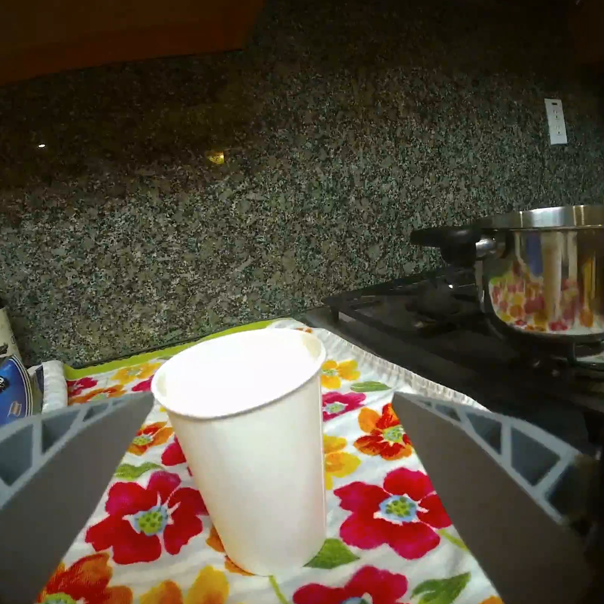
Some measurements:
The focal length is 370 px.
> Estimate the white paper cup located at <249, 450>'s real width, not how big it looks in the image.
a. 0.065 metres b. 0.131 metres
a
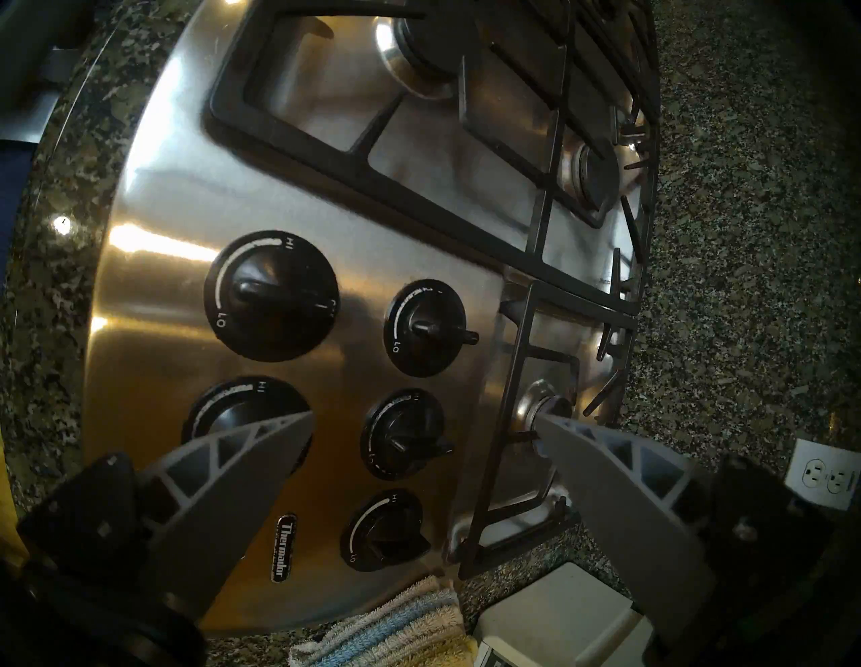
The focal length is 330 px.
> Estimate the black knob located at <269, 297>'s real width, not how big it looks in the image.
a. 0.067 metres b. 0.277 metres c. 0.136 metres d. 0.561 metres
a
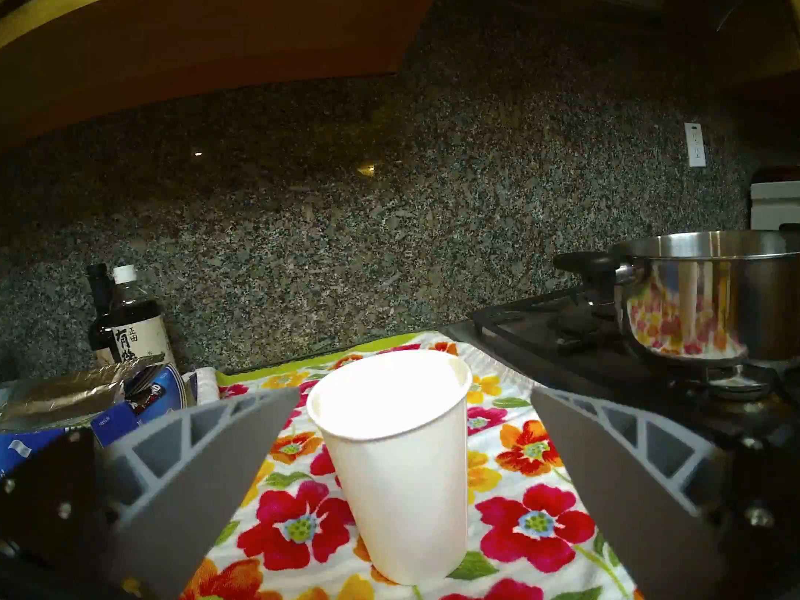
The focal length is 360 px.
> Estimate the cup located at <397, 459>'s real width, not how big it looks in the image.
a. 0.041 metres b. 0.065 metres c. 0.103 metres
b
